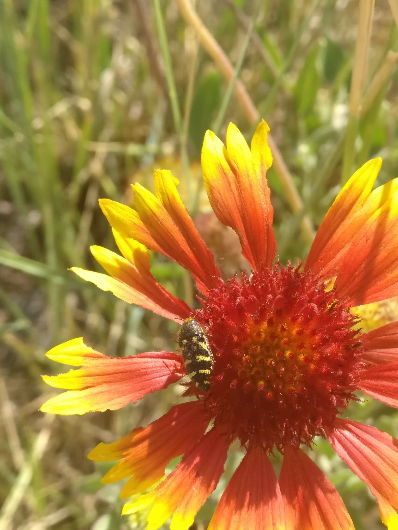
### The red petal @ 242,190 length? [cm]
2.0

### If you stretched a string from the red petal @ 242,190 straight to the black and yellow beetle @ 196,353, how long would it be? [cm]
2.4

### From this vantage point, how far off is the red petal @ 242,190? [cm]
10.6

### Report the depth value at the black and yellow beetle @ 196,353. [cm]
9.6

